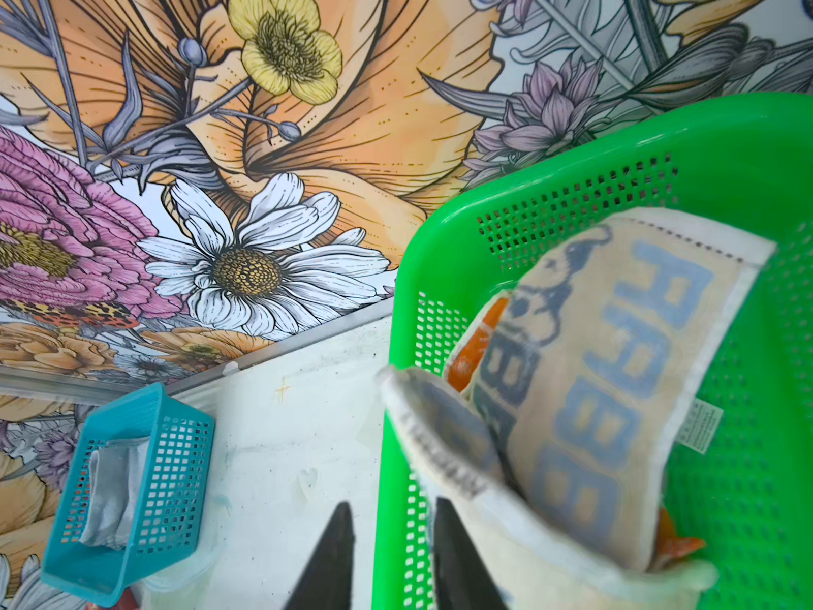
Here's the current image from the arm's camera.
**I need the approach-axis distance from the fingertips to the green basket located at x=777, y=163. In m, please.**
0.137 m

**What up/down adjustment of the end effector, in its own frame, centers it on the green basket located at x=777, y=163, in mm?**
Up by 77 mm

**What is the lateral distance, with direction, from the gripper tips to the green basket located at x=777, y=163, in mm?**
Right by 208 mm

